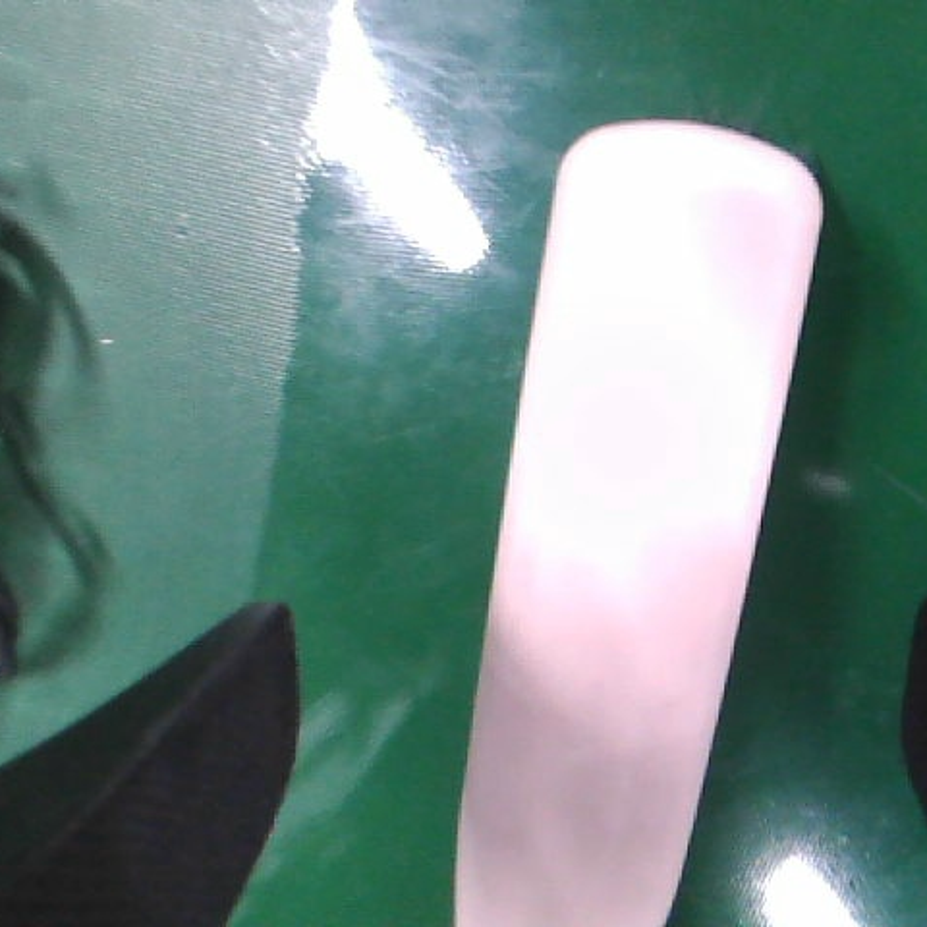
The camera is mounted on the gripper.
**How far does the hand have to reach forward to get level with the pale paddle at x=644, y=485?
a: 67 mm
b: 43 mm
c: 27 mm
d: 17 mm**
c

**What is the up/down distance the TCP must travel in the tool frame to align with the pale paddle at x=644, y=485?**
14 mm up

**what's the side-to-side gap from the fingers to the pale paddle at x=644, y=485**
6 mm right

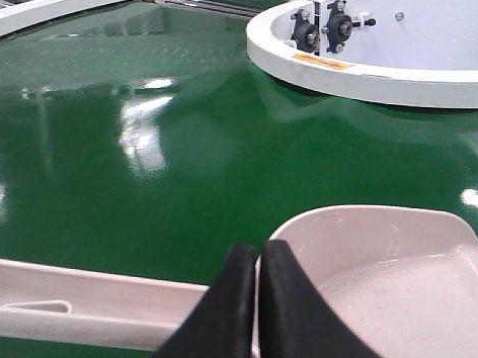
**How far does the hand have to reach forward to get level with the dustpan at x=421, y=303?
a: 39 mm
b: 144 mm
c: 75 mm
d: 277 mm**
b

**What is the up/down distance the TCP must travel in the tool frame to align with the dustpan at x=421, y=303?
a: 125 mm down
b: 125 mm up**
a

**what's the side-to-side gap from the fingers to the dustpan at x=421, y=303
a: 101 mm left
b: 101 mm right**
b

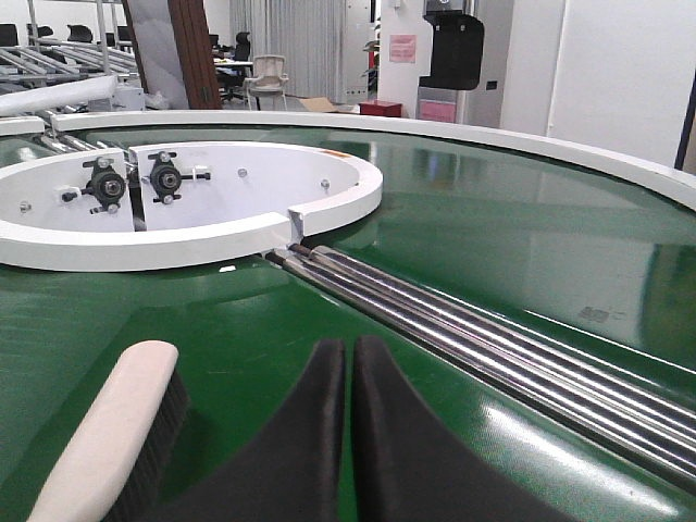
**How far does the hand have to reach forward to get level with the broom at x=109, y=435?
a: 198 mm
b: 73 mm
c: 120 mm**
c

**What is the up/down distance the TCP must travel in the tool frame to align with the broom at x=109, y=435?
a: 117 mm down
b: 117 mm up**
a

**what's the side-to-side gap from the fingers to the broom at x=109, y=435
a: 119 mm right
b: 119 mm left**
b

